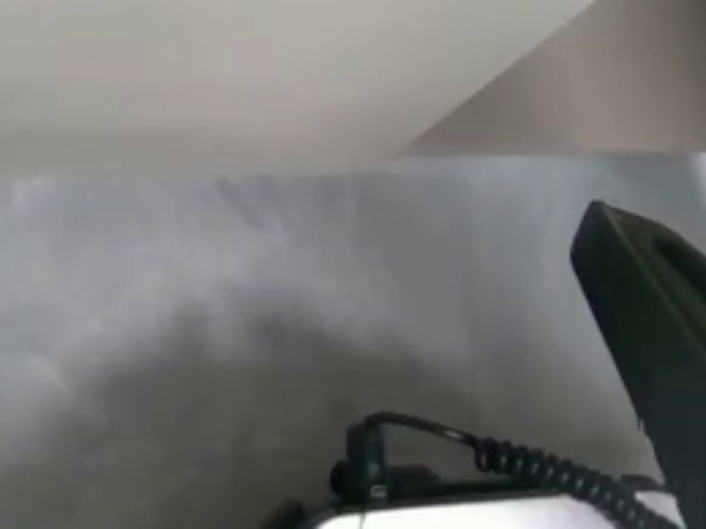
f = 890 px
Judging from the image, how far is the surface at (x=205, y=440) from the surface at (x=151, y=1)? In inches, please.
~19.3in

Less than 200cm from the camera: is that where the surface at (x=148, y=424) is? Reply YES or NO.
YES

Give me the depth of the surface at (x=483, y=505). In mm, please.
~554mm

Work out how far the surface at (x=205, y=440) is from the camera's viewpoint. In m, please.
~0.757m

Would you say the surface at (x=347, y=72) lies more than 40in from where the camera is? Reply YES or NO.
NO

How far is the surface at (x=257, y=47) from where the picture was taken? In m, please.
~0.406m

